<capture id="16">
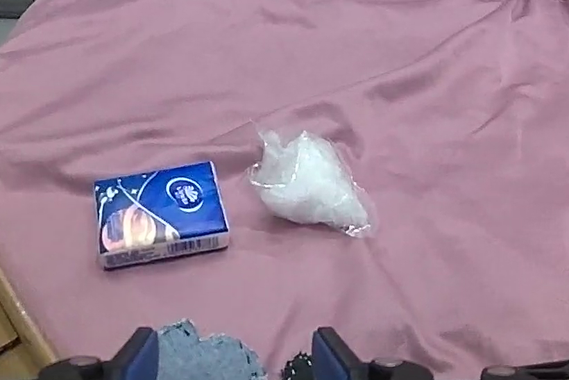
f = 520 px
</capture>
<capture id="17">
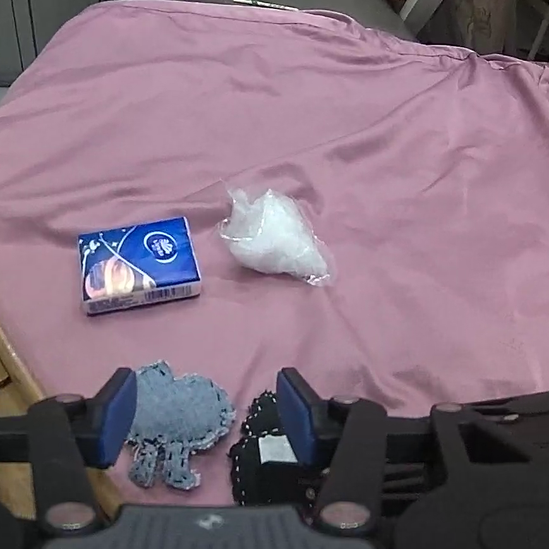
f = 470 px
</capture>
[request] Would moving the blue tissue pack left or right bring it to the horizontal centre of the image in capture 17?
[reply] right
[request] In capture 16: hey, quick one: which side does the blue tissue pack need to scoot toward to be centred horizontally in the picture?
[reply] right
